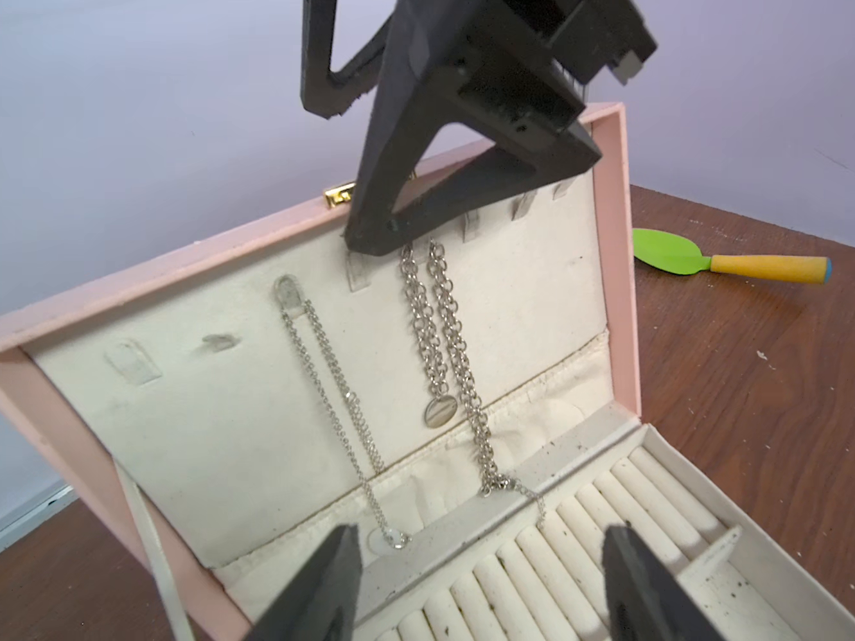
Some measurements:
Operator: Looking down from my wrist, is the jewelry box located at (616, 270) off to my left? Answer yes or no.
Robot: no
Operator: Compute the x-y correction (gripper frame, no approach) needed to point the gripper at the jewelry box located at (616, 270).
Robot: 8.2 cm right, 2.2 cm down
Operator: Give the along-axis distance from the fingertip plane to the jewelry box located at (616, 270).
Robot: 16.5 cm
